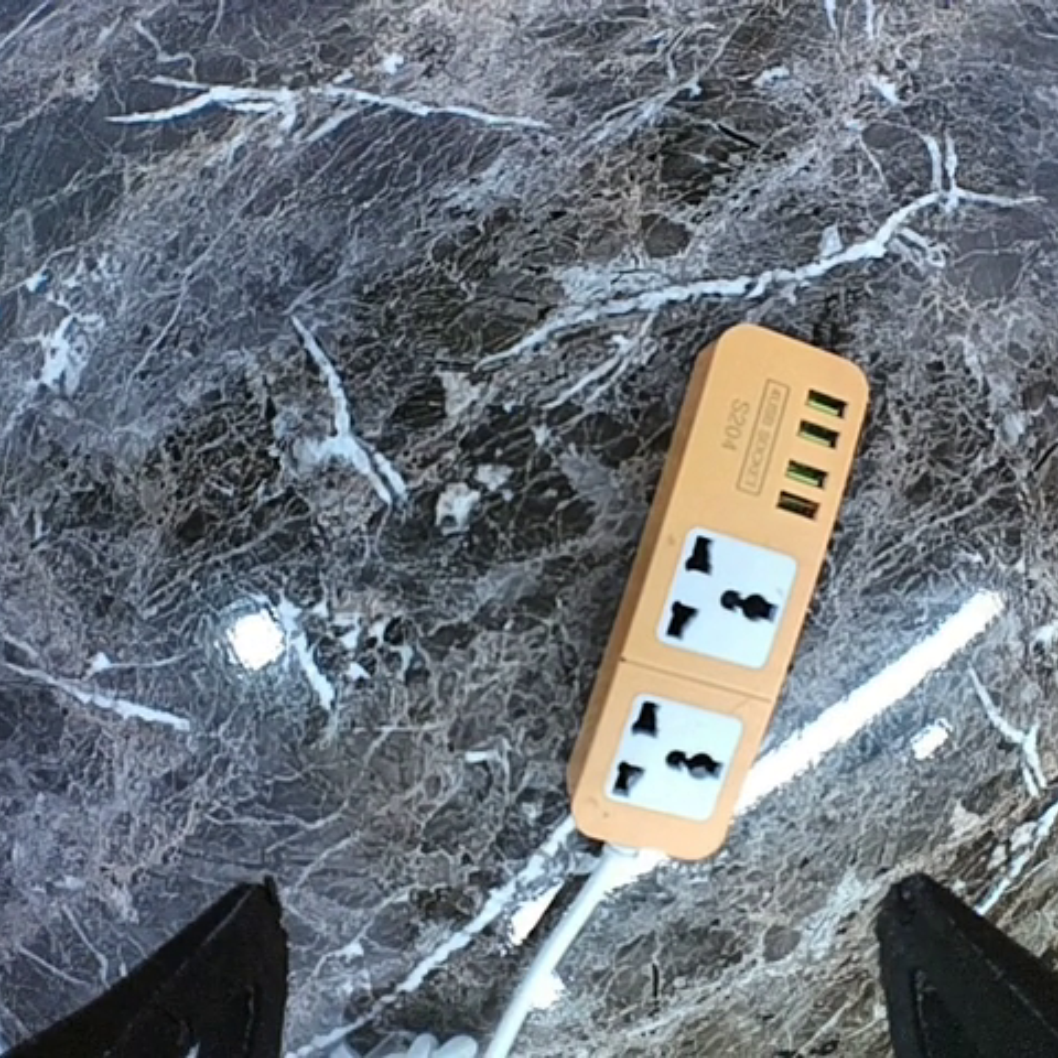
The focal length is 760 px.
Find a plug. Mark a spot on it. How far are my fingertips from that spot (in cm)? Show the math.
Where the fingertips would meet: pixel (592, 933), depth ≈ 9.2 cm
Plug: pixel (732, 549), depth ≈ 21.2 cm
Forward = object depth - fingertip depth = 21.2 - 9.2 = 12.0 cm
Right of the fingertips ≈ 4.3 cm
Down from the fingertips ≈ -4.9 cm
Total distance = √(forward² + right² + down²) = √(12.0² + 4.3² + (-4.9)²) = 13.7 cm
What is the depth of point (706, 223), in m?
0.237
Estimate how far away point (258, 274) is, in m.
0.230
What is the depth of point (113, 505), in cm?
23.1
